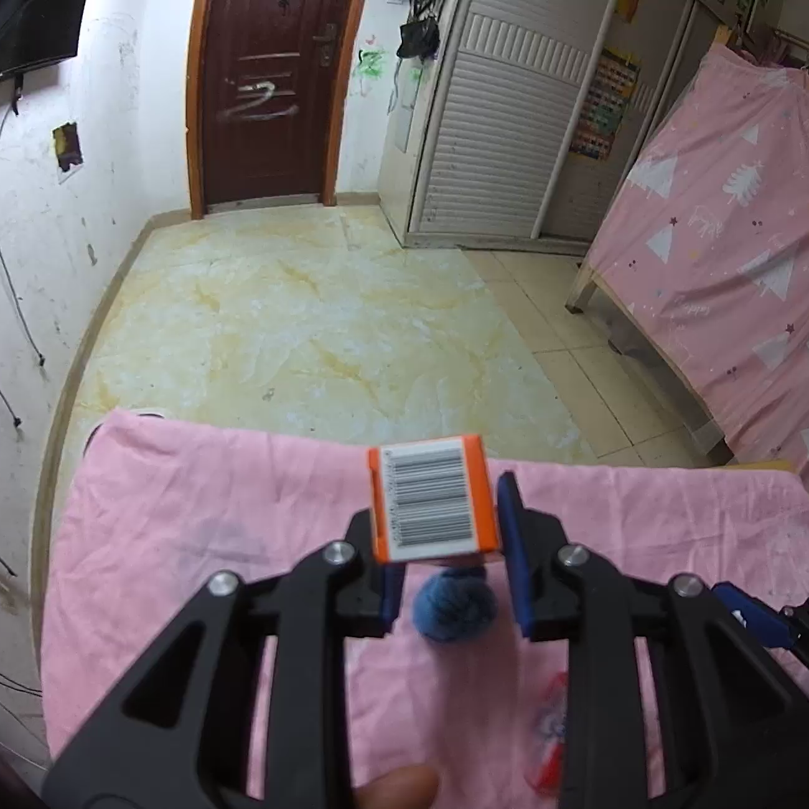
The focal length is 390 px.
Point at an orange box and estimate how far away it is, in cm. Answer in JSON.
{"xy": [434, 498], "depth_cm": 8.1}
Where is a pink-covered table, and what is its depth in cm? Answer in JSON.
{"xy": [200, 498], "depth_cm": 15.2}
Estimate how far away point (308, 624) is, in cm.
5.8
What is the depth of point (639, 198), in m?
1.277
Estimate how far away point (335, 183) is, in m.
1.954
